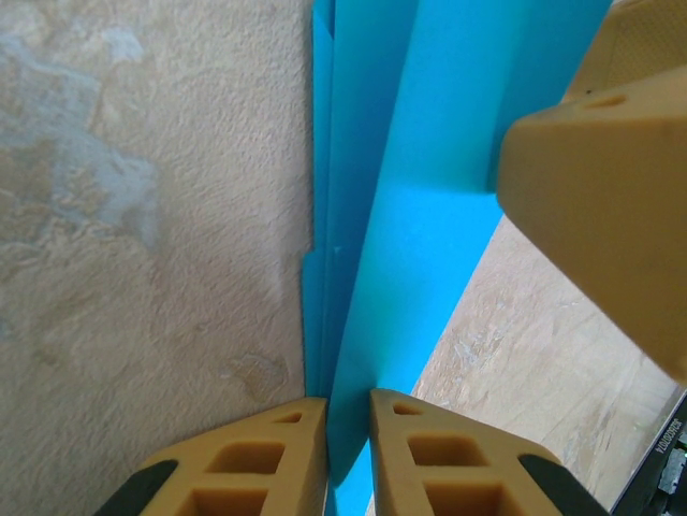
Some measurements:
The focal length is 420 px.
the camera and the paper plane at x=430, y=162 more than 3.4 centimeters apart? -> Yes.
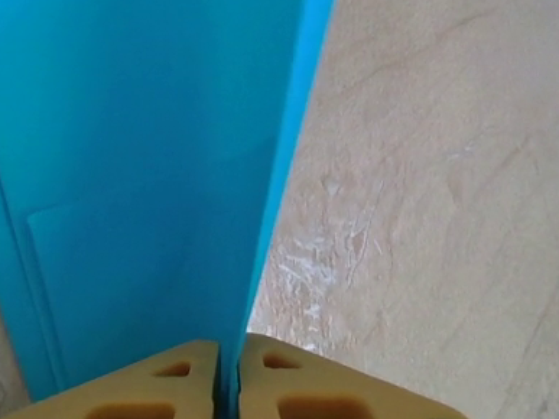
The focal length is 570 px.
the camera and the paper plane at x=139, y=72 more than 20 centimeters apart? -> No.
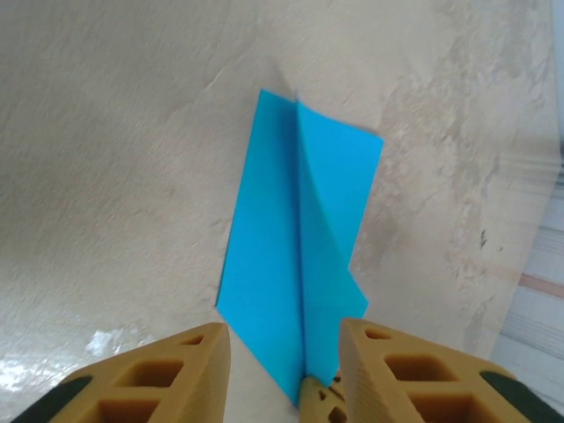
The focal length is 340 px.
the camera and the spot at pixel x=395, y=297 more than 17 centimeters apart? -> Yes.
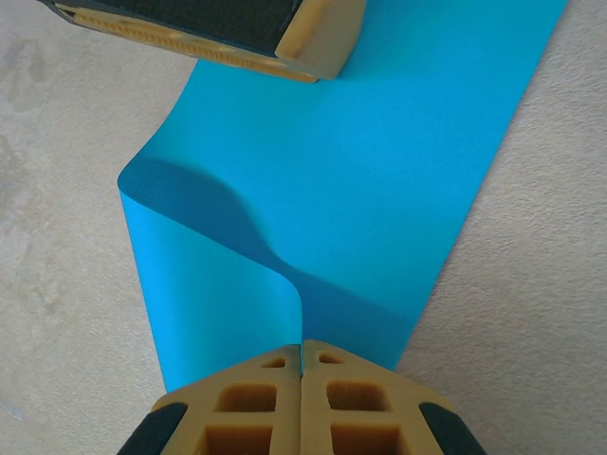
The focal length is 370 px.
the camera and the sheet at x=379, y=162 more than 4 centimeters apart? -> Yes.
